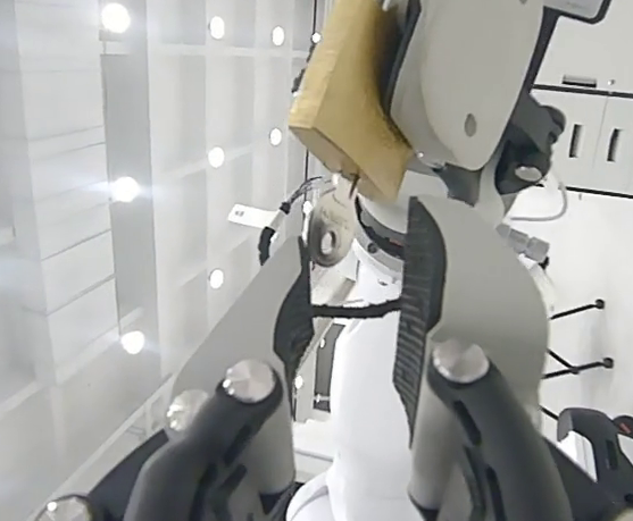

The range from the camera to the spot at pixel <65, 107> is 418 centimetres.
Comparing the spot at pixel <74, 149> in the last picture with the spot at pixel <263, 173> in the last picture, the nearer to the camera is the spot at pixel <74, 149> in the last picture.
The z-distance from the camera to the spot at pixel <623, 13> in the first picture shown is 163 centimetres.
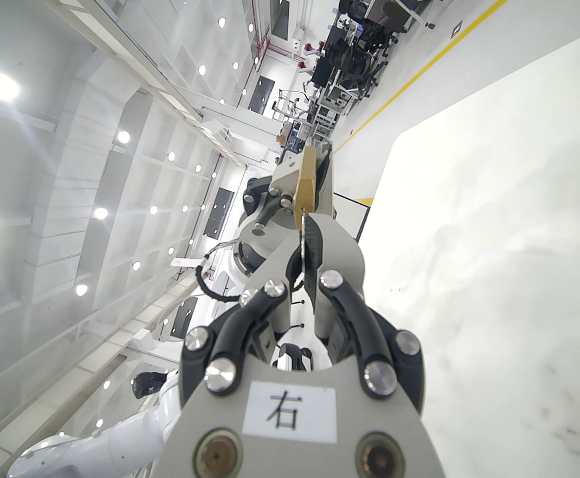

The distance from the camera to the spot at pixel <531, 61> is 99 centimetres.
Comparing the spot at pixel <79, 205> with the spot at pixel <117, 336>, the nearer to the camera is the spot at pixel <79, 205>.
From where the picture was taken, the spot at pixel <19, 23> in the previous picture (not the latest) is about 371 centimetres away.
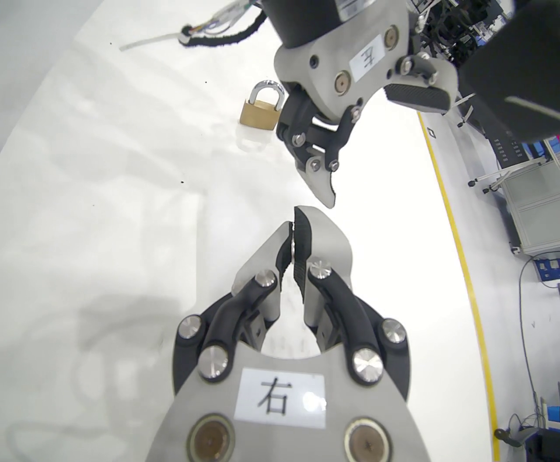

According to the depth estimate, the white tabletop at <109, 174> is 18 centimetres from the camera.
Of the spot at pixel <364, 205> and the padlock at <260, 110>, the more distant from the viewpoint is the spot at pixel <364, 205>.
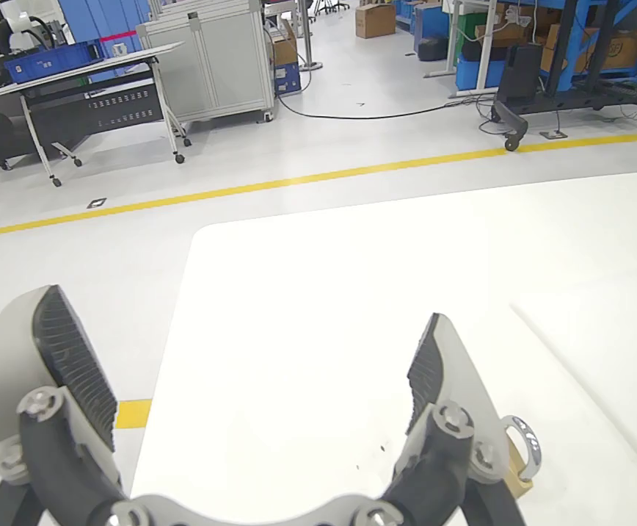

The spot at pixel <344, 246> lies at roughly 47 centimetres from the camera.
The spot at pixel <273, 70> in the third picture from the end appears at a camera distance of 644 centimetres.
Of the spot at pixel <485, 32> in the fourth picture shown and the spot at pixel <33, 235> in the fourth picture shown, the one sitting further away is the spot at pixel <485, 32> in the fourth picture shown.
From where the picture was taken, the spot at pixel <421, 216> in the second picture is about 37 centimetres away.
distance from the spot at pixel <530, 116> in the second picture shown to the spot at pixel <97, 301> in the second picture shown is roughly 622 centimetres
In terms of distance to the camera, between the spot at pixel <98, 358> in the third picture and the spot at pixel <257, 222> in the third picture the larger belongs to the spot at pixel <257, 222> in the third picture.
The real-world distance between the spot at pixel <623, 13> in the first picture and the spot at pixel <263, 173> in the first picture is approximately 545 centimetres.
